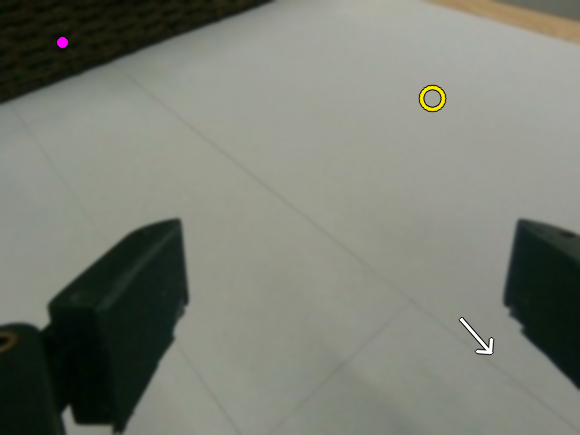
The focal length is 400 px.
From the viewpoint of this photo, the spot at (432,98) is 291 mm away.
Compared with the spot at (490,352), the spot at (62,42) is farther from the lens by 185 mm.
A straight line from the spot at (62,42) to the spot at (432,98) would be 314 mm long.
